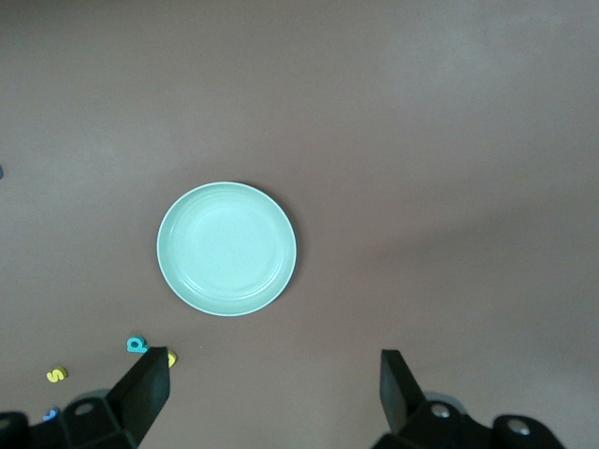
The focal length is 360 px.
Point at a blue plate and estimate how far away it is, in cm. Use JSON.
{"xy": [226, 245], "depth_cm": 53.9}
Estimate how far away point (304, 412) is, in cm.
60.1
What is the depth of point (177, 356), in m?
0.578
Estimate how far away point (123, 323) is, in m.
0.564
